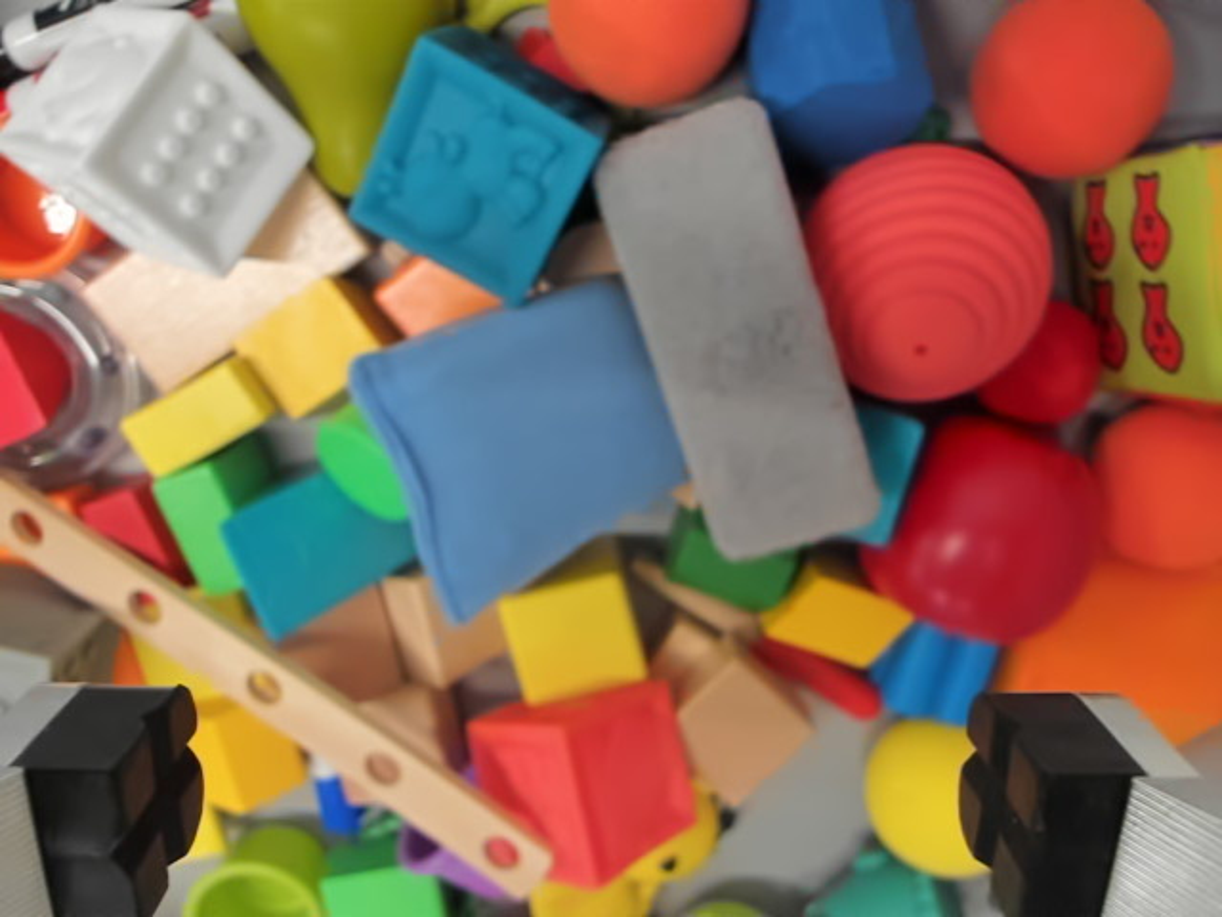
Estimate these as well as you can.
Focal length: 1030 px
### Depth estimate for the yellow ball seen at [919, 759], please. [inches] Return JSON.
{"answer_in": 14.0}

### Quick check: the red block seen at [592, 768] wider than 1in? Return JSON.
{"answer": true}

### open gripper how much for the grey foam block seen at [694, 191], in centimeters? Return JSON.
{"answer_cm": 4.9}

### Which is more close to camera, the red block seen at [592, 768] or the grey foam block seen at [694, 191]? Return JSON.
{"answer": "grey foam block"}

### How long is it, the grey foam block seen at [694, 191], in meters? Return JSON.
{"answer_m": 0.121}

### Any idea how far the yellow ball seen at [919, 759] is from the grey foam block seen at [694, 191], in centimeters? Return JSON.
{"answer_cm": 21.4}

